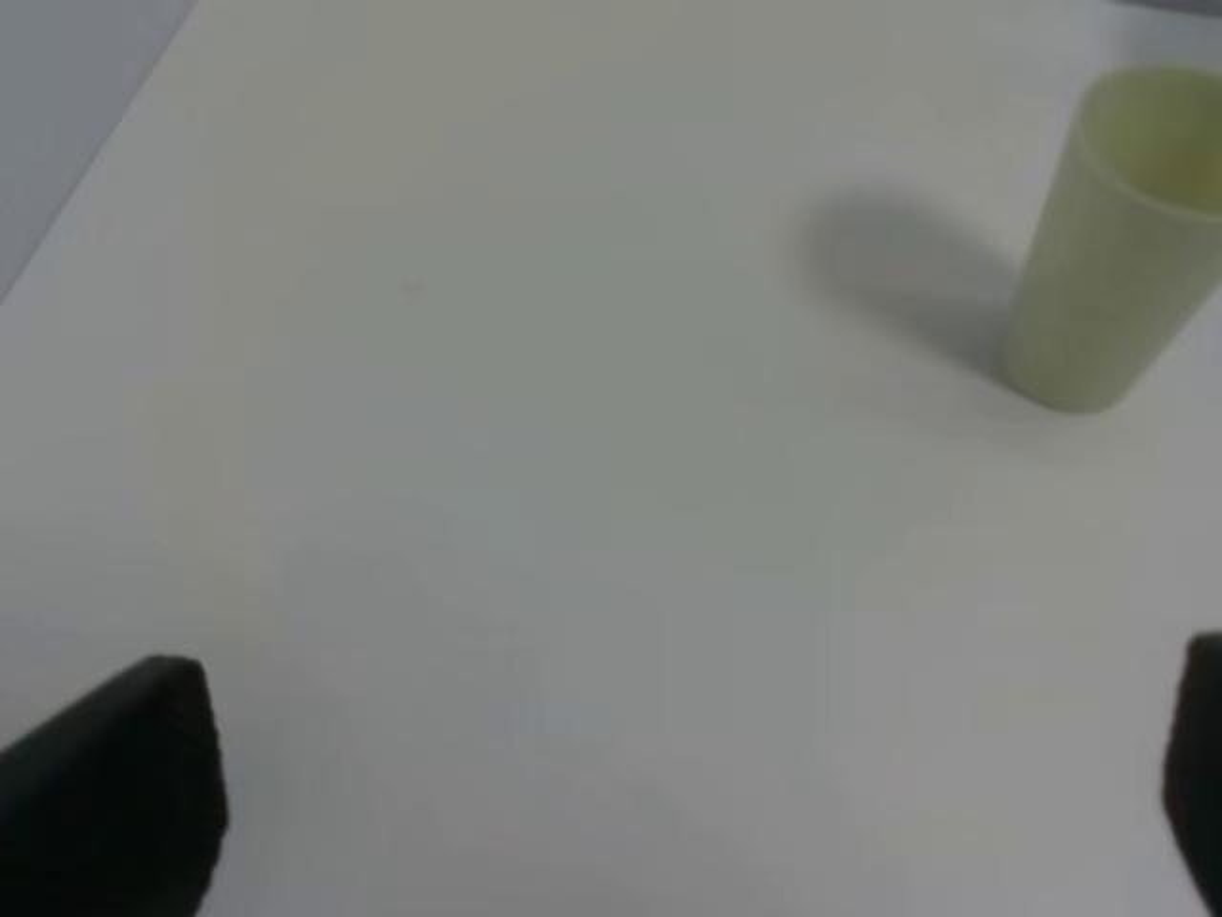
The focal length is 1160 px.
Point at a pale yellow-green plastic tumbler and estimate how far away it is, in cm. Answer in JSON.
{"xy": [1108, 251], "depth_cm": 38.3}
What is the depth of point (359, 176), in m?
0.540
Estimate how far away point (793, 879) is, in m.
0.335
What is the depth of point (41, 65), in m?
0.497
